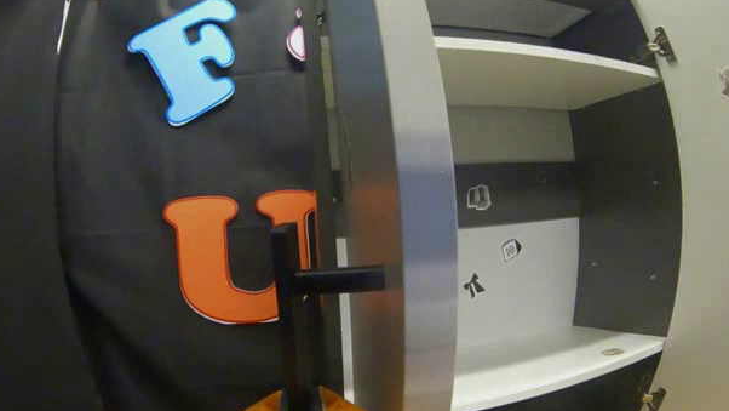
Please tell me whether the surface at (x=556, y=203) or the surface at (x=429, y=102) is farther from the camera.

The surface at (x=556, y=203)

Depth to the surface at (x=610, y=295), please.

55.9cm

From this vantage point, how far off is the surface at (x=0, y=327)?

43.1cm

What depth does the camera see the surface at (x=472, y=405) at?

36.4cm

